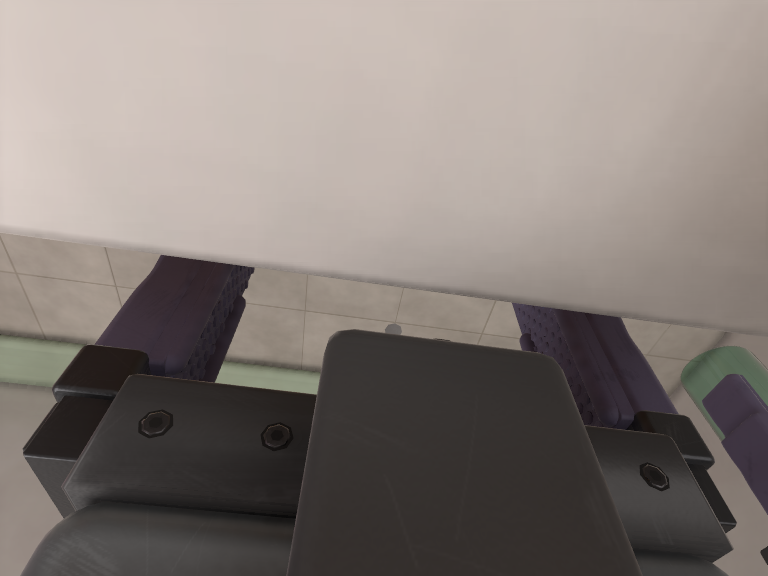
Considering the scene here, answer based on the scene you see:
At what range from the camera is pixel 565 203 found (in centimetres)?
4.7

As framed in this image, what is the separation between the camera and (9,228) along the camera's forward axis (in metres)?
0.05

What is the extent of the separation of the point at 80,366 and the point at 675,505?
0.10 meters

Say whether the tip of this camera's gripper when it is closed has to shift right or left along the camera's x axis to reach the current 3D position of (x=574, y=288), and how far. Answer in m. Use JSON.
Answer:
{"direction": "right", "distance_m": 0.020}

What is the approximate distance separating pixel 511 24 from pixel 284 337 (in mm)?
1550

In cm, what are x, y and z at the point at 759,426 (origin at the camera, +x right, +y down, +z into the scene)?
(20.0, 7.4, 23.6)

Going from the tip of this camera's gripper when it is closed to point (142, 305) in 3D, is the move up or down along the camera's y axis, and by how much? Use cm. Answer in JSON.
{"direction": "down", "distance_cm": 1.9}

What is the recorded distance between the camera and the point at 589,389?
10.3 cm

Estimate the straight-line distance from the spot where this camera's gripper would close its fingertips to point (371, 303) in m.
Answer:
1.27

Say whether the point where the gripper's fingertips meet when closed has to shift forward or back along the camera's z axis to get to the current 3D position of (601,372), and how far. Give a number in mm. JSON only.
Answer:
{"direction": "back", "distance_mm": 53}

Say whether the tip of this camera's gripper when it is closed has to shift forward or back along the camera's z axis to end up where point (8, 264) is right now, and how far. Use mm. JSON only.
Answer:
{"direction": "forward", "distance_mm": 1200}

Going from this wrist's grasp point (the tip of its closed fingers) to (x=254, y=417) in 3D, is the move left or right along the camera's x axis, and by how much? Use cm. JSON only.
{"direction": "left", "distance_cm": 2.3}

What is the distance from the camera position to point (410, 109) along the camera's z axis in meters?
0.04

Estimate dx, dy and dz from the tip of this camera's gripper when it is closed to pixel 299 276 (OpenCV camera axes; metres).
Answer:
(-0.264, -0.021, 1.209)

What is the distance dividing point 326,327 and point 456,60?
4.865 feet

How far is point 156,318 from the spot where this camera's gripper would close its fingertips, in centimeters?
8.5

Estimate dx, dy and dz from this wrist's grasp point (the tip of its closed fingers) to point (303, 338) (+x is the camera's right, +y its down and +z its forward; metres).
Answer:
(-0.283, 0.190, 1.377)

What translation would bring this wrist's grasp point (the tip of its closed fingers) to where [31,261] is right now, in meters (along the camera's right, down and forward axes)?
(-1.079, -0.066, 1.191)

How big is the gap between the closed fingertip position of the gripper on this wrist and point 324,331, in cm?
137.9

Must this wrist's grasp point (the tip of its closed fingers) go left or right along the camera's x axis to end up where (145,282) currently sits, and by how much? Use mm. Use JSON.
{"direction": "left", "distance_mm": 58}
